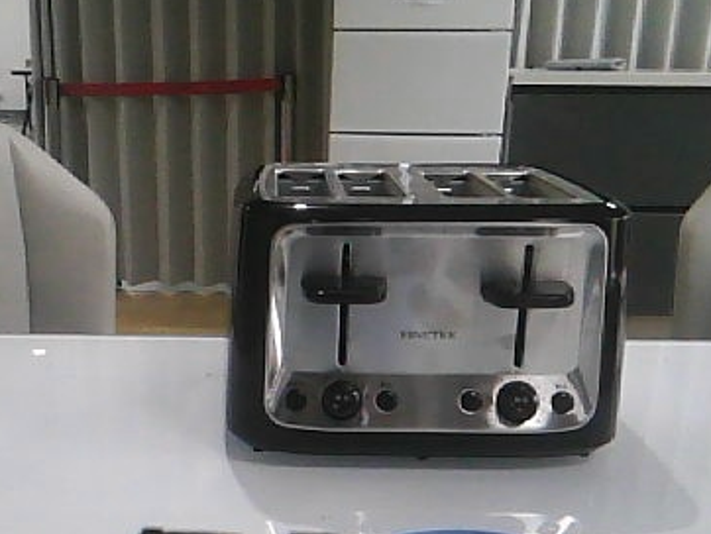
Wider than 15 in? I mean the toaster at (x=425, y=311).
No.
